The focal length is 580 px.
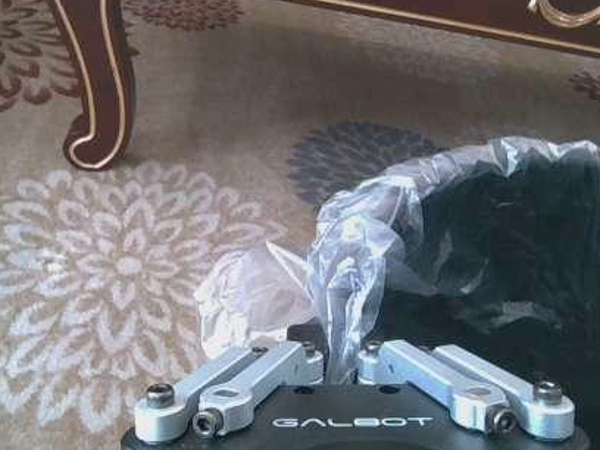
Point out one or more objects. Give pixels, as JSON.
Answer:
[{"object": "trash bin", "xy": [596, 284]}]

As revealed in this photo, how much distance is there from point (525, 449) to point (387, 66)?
120.4cm

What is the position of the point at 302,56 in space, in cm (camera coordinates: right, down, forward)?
(0.5, -36.2, 123.3)

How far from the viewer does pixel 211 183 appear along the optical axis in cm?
85.8

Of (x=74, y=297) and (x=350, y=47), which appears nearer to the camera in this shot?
(x=74, y=297)

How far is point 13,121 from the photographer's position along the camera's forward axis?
0.868 metres

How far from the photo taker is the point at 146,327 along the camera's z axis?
0.650 m

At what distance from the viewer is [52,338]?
616mm

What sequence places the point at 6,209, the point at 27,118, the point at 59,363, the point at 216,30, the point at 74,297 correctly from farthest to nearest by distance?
the point at 216,30, the point at 27,118, the point at 6,209, the point at 74,297, the point at 59,363

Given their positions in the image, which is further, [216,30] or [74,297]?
[216,30]

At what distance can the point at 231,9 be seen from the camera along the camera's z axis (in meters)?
1.337

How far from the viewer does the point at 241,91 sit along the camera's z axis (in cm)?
107.0

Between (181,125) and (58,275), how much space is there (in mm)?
361

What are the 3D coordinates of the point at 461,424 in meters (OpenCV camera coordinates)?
(0.046, 0.057, 0.167)

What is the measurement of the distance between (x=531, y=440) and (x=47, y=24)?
3.849 feet

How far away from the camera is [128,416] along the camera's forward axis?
1.873 ft

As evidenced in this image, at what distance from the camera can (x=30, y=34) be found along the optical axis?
105.9cm

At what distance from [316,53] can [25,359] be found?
2.934 ft
